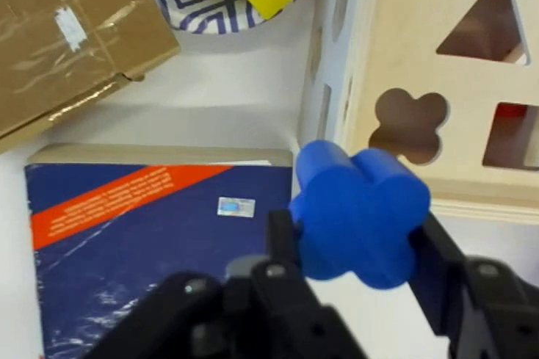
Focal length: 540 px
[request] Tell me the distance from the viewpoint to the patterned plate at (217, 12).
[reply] 0.355 meters
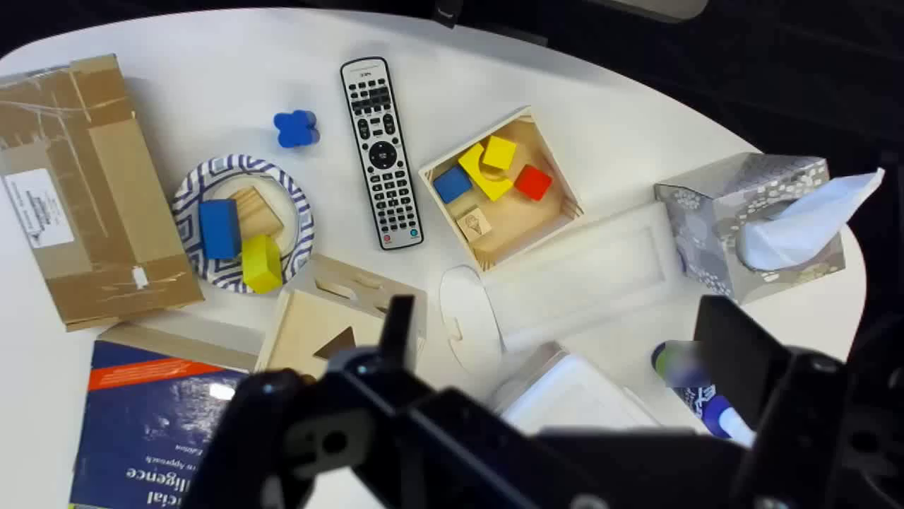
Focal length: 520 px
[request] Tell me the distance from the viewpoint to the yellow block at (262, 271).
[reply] 0.547 meters
